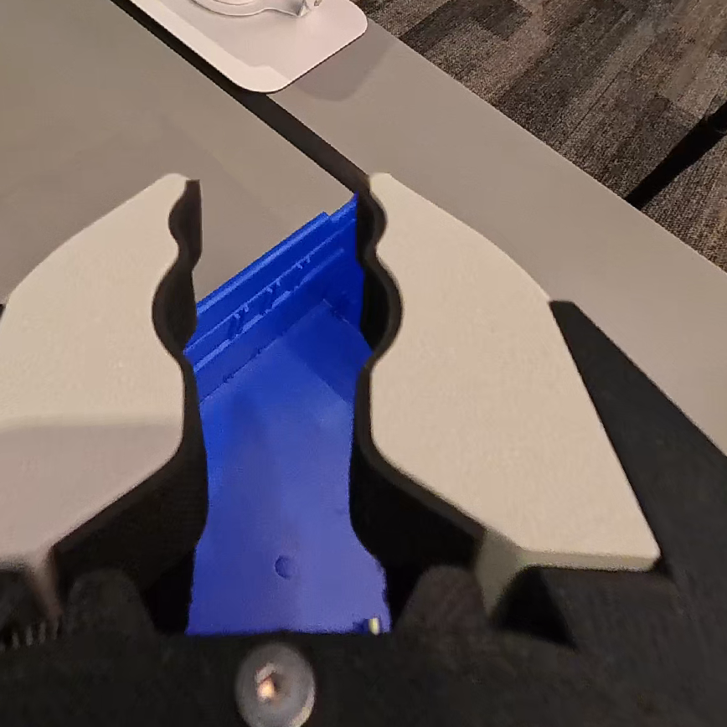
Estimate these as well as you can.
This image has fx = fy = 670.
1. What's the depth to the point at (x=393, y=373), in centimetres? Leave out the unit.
8.6
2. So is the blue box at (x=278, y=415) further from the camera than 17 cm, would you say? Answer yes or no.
yes
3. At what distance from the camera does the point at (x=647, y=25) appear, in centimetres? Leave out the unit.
205.8
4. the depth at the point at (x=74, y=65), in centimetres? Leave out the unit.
45.0
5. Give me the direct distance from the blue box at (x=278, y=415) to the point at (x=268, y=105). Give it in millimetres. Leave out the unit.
250
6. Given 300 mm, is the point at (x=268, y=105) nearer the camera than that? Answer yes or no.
no
